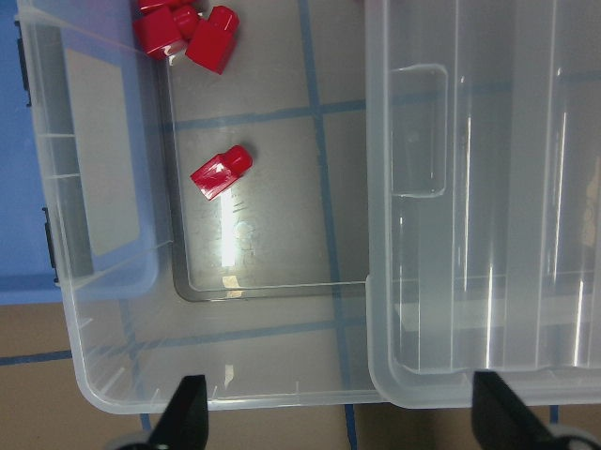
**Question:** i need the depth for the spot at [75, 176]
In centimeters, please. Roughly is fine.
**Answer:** About 30 cm

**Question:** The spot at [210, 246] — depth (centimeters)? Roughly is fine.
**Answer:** About 47 cm

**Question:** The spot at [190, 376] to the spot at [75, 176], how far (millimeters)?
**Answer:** About 218 mm

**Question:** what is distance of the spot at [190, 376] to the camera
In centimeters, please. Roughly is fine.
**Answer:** About 15 cm

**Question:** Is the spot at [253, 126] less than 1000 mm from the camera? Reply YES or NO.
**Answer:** YES

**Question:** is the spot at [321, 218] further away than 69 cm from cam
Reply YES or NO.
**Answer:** NO

